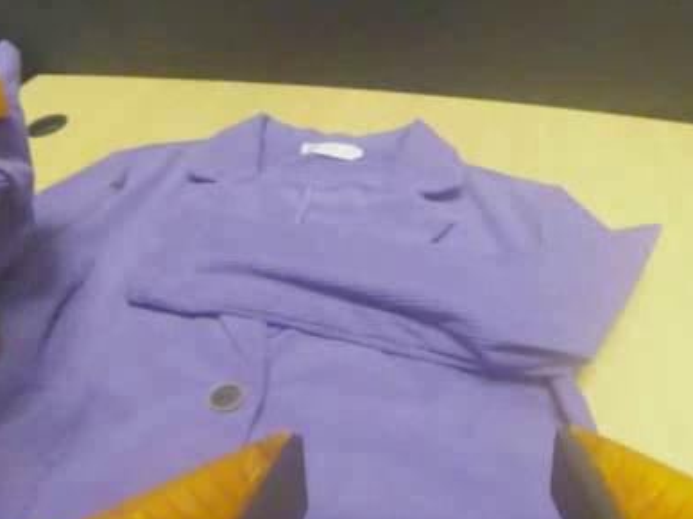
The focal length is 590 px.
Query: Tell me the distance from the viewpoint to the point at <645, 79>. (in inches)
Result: around 20.2 in
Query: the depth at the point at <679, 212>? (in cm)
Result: around 41.6 cm
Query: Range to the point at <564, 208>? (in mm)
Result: around 412 mm
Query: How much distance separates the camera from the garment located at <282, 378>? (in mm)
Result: around 310 mm
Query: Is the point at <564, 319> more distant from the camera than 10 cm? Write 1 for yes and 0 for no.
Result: 1
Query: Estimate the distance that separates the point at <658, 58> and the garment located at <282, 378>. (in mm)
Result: around 497 mm
